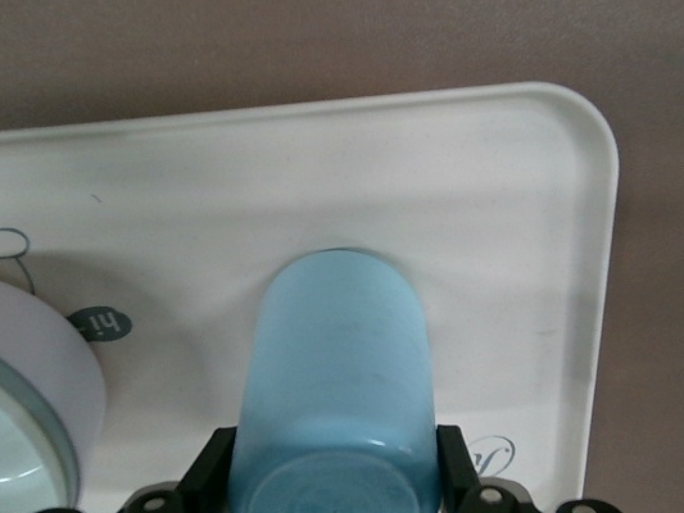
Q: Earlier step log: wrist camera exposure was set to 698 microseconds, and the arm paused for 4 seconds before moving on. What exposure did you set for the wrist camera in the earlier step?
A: 698 microseconds
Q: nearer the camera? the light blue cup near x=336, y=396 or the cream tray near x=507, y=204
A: light blue cup
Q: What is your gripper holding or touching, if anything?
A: The light blue cup is between the gripper's black fingers.
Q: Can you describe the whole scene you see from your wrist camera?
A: A pale tray with rounded corners lies on a brown surface, with a few printed markings on it. Two rounded objects are in view over the tray, one of them running off the left edge of the picture. Parts of a black gripper show along the bottom edge.
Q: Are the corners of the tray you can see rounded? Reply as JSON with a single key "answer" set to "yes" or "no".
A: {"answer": "yes"}
